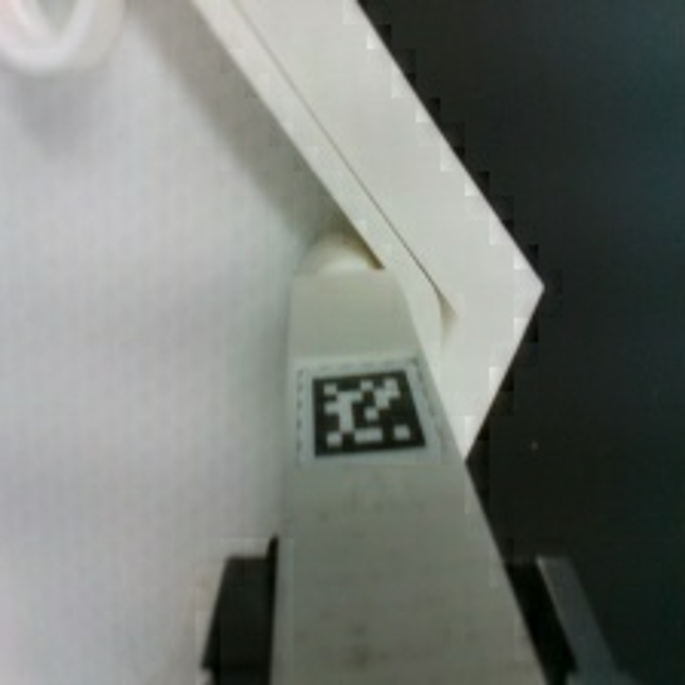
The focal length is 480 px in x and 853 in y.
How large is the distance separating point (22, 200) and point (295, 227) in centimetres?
8.7

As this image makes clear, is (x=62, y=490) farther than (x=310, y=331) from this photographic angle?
Yes

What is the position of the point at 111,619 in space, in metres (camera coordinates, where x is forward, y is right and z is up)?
(0.183, -0.089, -0.060)

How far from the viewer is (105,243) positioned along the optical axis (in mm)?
161

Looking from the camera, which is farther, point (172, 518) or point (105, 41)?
point (172, 518)

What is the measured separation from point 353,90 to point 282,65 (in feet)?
0.065

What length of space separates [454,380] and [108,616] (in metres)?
0.137

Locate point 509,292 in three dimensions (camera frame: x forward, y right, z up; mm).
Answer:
(152, 51, 8)

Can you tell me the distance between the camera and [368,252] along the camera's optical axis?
15.1cm

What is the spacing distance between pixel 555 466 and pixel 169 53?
0.168 metres

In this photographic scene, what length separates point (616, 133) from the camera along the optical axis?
177 millimetres

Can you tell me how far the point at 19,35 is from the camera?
0.427ft

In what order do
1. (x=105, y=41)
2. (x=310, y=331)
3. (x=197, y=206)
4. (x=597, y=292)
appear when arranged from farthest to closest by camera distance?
1. (x=597, y=292)
2. (x=197, y=206)
3. (x=105, y=41)
4. (x=310, y=331)

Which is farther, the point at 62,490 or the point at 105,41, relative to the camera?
the point at 62,490

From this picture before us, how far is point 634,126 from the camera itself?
0.178m

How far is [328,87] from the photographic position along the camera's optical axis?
5.34 inches

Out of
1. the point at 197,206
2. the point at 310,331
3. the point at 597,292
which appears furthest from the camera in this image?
the point at 597,292

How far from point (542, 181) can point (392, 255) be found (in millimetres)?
68

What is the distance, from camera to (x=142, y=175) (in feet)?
0.521

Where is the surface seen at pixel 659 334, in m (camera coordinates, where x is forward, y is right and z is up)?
(0.193, 0.124, 0.000)

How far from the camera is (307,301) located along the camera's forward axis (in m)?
0.117

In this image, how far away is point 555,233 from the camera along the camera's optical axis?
0.181m
